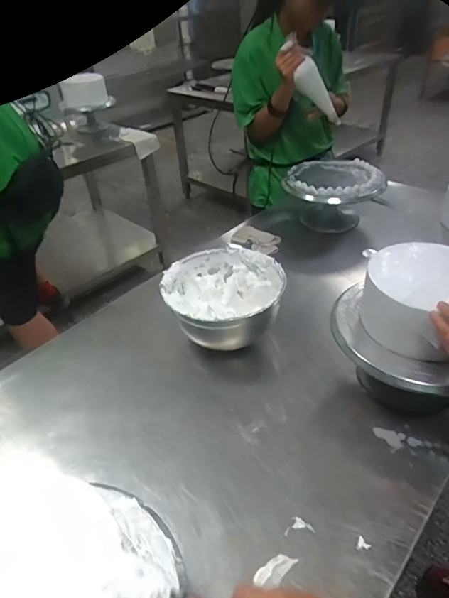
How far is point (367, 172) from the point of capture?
112.1cm

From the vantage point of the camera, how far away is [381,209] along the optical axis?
1.292 m

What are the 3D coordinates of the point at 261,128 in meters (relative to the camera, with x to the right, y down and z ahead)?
(0.112, -0.524, 1.313)

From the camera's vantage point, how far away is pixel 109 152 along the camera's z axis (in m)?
1.985

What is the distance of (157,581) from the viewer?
1.174 ft

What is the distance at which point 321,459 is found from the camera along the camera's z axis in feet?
2.272

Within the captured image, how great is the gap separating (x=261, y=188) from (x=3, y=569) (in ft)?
4.045

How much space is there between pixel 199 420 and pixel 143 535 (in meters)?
0.294

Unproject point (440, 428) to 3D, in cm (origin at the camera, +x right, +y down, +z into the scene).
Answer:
(39.1, 23.5, 77.4)

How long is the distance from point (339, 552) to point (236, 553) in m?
0.141

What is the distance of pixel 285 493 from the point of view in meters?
0.652

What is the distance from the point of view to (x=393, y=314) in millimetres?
646

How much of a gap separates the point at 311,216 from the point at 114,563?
3.594 ft

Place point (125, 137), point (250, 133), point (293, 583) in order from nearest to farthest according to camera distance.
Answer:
point (293, 583) < point (250, 133) < point (125, 137)

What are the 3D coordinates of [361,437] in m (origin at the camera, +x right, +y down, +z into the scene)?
(0.234, 0.235, 0.729)

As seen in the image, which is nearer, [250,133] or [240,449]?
[240,449]

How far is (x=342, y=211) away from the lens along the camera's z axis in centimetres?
125.0

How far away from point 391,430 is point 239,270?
1.423 feet

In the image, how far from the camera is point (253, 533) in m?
0.609

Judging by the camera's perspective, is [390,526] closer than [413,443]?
Yes

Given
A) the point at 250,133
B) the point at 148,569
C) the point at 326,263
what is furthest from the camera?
the point at 250,133

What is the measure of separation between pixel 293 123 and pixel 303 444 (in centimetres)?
94.0
